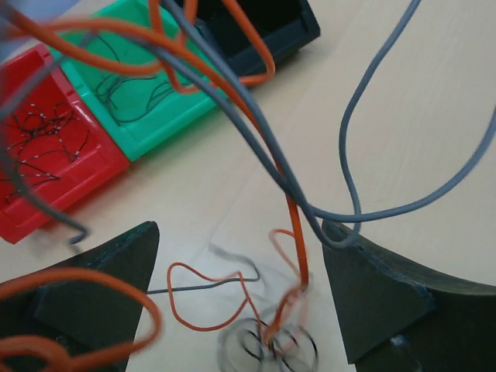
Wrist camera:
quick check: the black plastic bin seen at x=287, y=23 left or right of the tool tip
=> That's right.
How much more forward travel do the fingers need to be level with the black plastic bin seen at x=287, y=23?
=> Still 268 mm.
